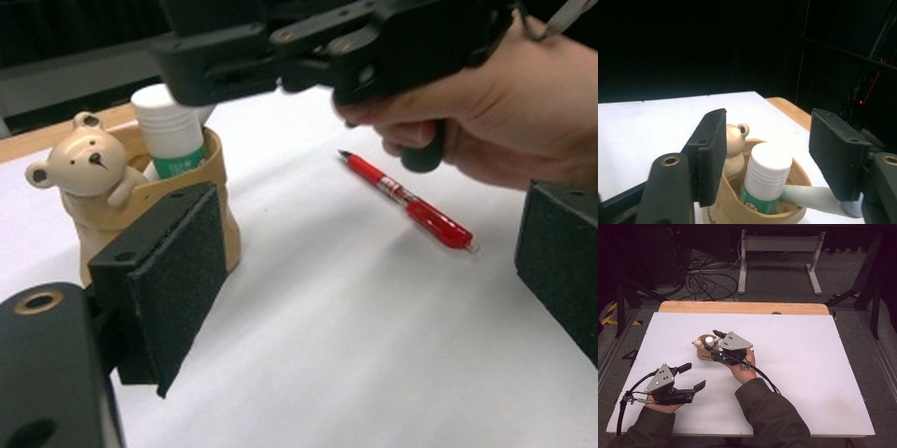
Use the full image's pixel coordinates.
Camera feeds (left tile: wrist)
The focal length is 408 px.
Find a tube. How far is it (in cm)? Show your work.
Pixel: (167, 126)
Endpoints: (156, 85), (187, 171)
Apparent size = sqrt((187 - 156)^2 + (171 - 85)^2) = 91 px
Real size: about 4.0 cm
Distance = focal length * real size / apparent size = 408 * 4.0 / 91 = 17.9 cm
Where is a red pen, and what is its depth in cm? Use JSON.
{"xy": [409, 198], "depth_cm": 28.7}
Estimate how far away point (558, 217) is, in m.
0.091
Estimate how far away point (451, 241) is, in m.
0.258
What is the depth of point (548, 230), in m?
0.095
